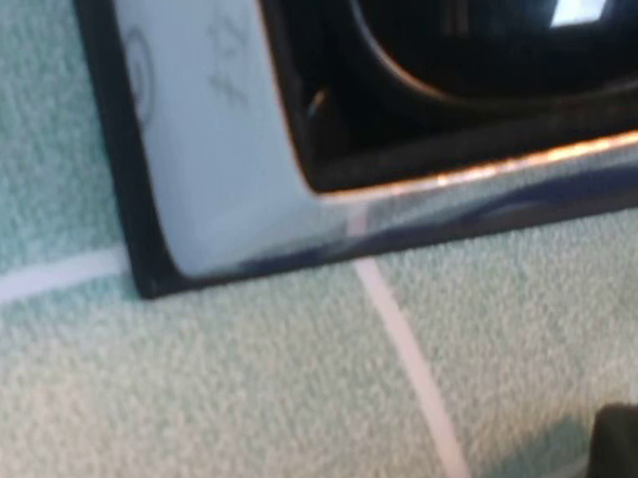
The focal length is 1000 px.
Find the real distance, not the image one, between the surface at (162, 330) and the surface at (80, 430). In cm, please. Tell me briefly. Answer: Roughly 1.4 centimetres in a straight line.
Find the depth of the surface at (80, 430). In cm, please. Tell me briefly. Answer: 10.0 centimetres, roughly.
Depth estimate for the surface at (40, 455), please. In cm, please. Answer in a sentence. Answer: It's roughly 9.8 centimetres from the lens.
